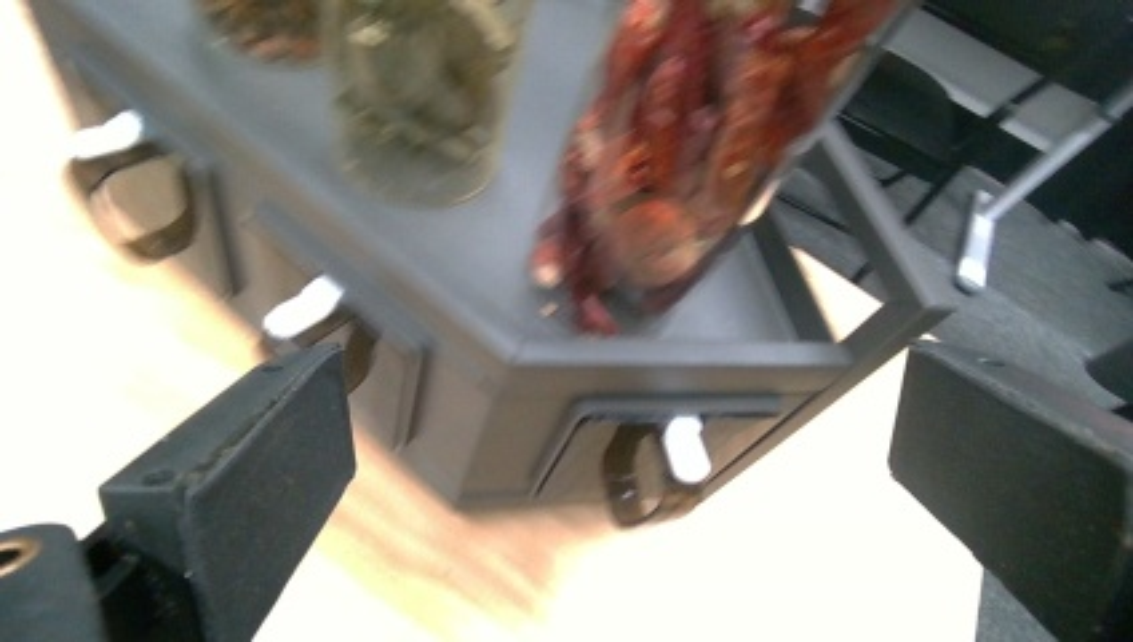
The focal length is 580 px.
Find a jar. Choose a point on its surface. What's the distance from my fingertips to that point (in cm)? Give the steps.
Where the fingertips would meet: pixel (611, 354), depth ≈ 11.2 cm
Jar: pixel (423, 52), depth ≈ 18.1 cm
Ahead = object depth − fingertip depth = 18.1 − 11.2 = 6.9 cm
Right of the fingertips ≈ -5.3 cm
Down from the fingertips ≈ -9.0 cm
Total distance = √(ahead² + right² + down²) = √(6.9² + (-5.3)² + (-9.0)²) = 12.5 cm
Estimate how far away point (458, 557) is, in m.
0.273
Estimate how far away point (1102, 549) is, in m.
0.060
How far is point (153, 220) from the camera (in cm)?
24.8
